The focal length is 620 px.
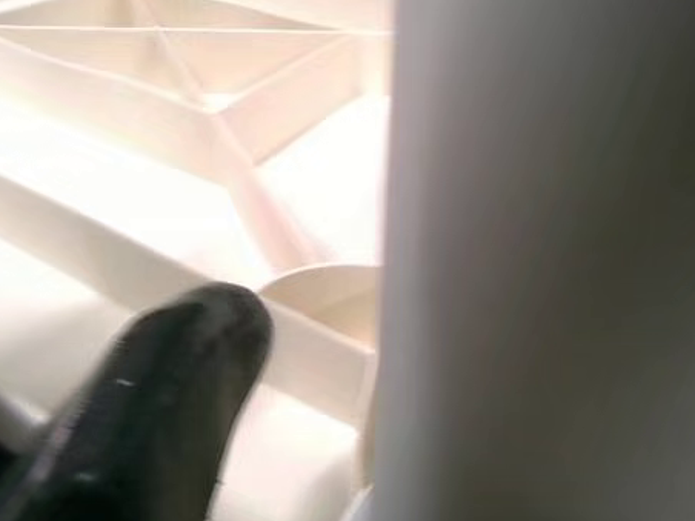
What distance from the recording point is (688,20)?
1.68 inches

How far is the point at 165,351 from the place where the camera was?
72mm

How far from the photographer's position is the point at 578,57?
7.0 cm

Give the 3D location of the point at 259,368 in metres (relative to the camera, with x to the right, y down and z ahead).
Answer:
(-0.013, 0.016, 0.092)

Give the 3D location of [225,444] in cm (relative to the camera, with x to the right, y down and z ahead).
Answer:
(-1.6, 2.4, 8.4)

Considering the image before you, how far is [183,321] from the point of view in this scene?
0.08 metres

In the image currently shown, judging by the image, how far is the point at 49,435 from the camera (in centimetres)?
6.6

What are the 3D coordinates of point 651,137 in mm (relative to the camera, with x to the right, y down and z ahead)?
(24, -10, 47)

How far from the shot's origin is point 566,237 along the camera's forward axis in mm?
54

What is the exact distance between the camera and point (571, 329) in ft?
0.19

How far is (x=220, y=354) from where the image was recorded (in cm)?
8.0

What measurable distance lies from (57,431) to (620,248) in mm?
58

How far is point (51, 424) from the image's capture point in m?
0.07
